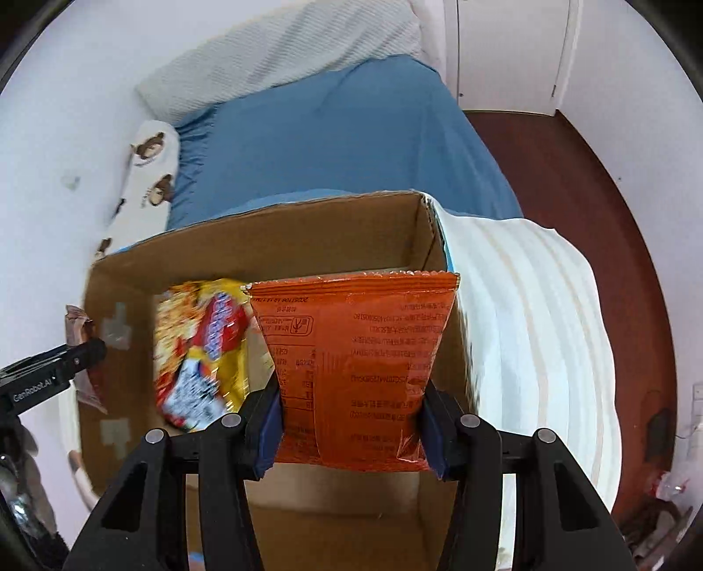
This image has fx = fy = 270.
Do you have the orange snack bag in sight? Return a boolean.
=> true
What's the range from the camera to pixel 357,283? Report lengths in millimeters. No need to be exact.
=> 90
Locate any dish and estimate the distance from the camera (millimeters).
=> dish not found
